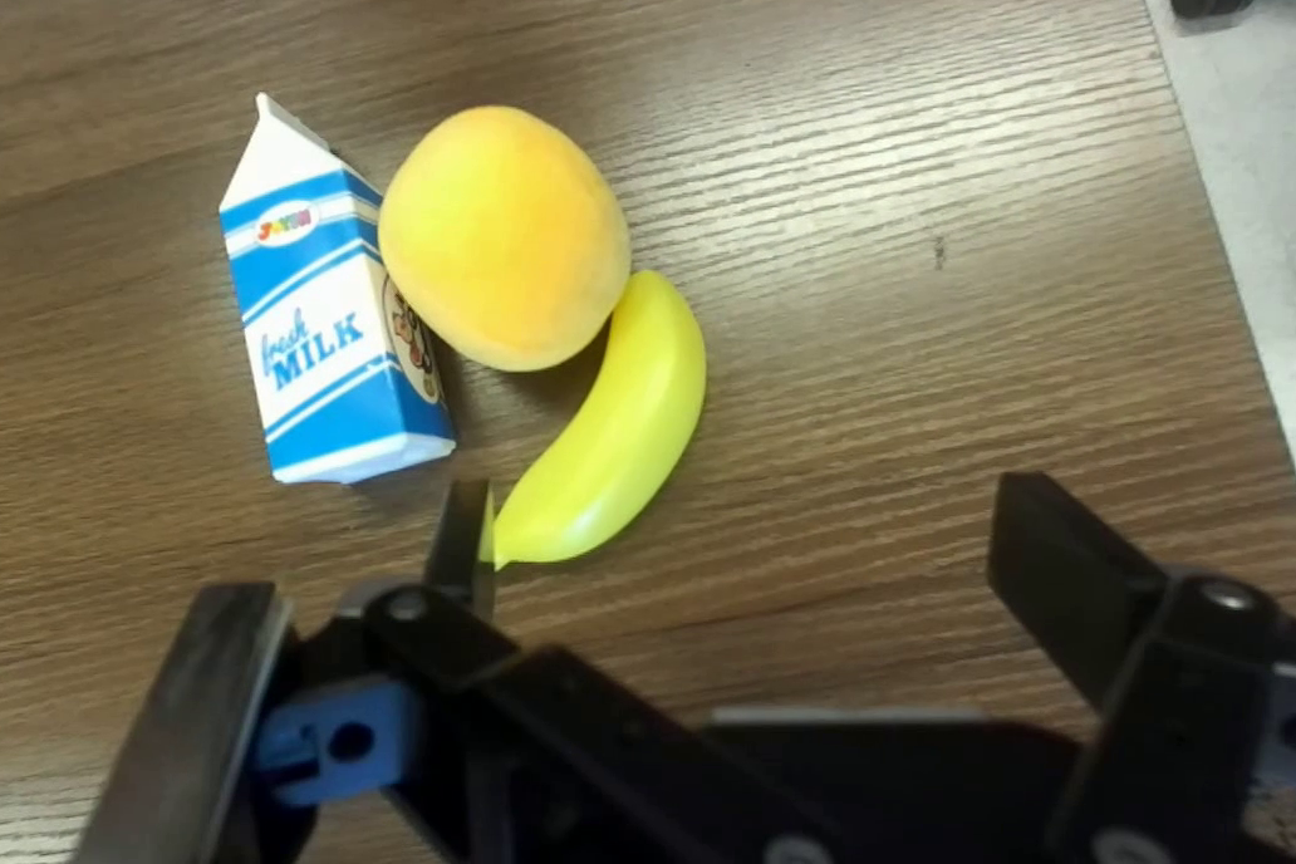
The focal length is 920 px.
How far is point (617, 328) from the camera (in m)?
0.26
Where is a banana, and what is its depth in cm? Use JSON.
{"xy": [632, 426], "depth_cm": 24.6}
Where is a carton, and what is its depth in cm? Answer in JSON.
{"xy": [330, 329], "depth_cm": 24.0}
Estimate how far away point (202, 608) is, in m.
0.11
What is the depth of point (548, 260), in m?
0.22
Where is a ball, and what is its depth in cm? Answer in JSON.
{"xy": [505, 236], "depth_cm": 21.8}
